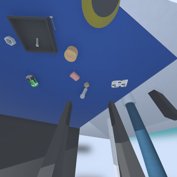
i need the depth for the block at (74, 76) 0.369 m
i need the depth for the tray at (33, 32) 0.256 m
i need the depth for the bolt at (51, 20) 0.230 m
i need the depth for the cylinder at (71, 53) 0.265 m
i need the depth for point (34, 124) 0.851 m
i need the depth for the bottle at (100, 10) 0.085 m
